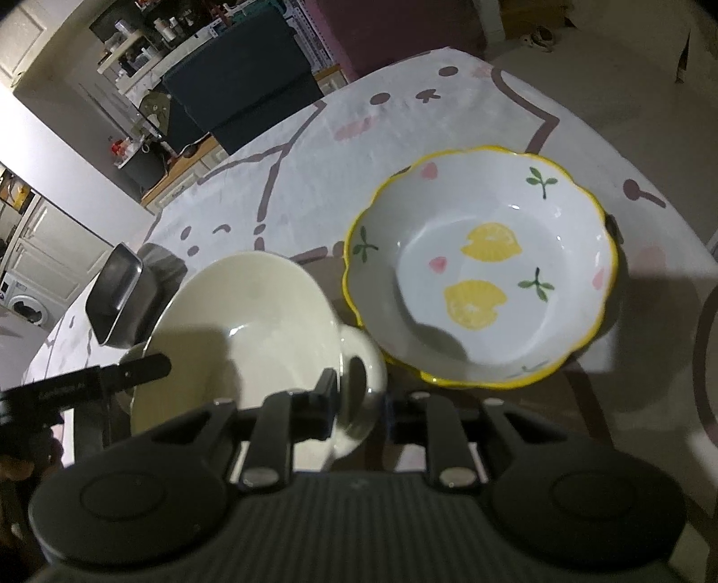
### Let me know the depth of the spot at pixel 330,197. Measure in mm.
289

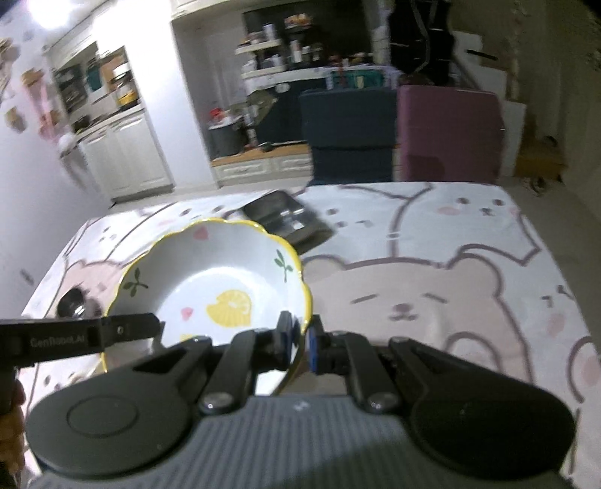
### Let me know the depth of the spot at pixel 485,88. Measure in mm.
1460

